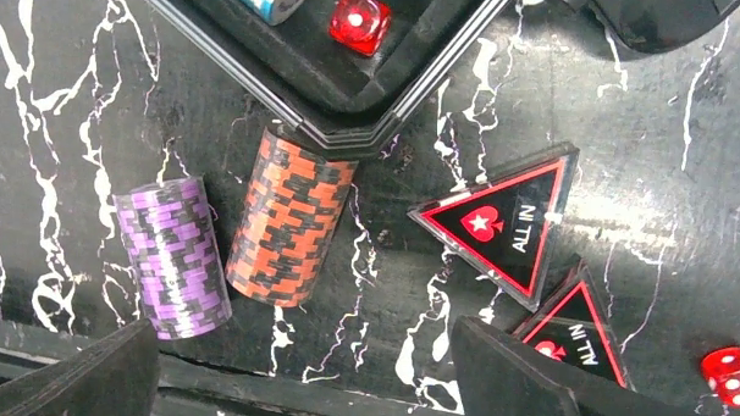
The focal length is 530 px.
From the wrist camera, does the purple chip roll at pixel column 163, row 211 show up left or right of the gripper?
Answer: left
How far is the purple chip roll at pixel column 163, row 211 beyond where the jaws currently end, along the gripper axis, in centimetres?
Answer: 7.7
